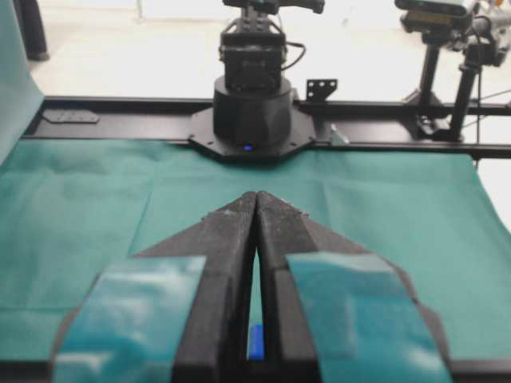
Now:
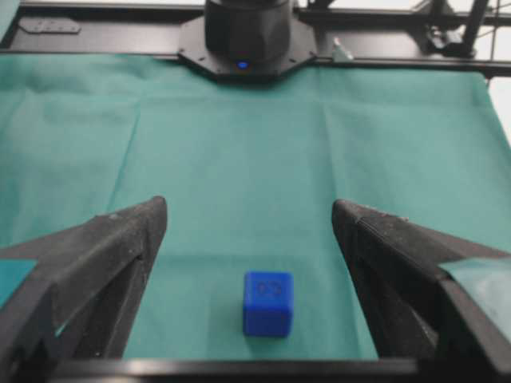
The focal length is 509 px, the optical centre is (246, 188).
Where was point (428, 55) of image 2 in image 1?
[419, 140]
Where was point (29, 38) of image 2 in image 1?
[52, 127]
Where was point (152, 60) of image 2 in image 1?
[165, 144]
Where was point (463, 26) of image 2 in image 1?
[450, 115]
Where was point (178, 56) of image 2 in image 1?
[188, 141]
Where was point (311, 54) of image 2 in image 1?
[310, 139]
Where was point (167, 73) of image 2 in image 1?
[177, 155]
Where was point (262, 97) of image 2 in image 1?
[265, 176]
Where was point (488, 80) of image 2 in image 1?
[476, 162]
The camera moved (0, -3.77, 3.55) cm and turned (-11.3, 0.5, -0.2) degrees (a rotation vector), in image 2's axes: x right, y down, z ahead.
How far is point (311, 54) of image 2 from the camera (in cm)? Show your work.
Same point in image 1: (310, 139)
Lens distortion: small
With the camera's turn undone = (310, 139) rotated by (11.3, -0.5, 0.2) degrees = (308, 35)
Disparity in y = 35 − 54 = -19 px
Pixels from centre = 35 − 188 = -153 px
Depth = (focal length × move down − pixels from centre × move ahead) ÷ disparity = (509 × (-3.77) − (-153) × 3.55) ÷ (-19) = (-1918.93 − (-543.15)) ÷ (-19) = -1375.78 ÷ (-19) = 72.4 cm
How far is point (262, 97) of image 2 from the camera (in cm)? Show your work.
Same point in image 1: (265, 176)
Lens distortion: small
With the camera's turn undone = (265, 176) rotated by (11.3, -0.5, 0.2) degrees = (261, 74)
Disparity in y = 74 − 97 = -23 px
Pixels from centre = 74 − 188 = -114 px
Depth = (focal length × move down − pixels from centre × move ahead) ÷ disparity = (509 × (-3.77) − (-114) × 3.55) ÷ (-23) = (-1918.93 − (-404.7)) ÷ (-23) = -1514.23 ÷ (-23) = 65.8 cm
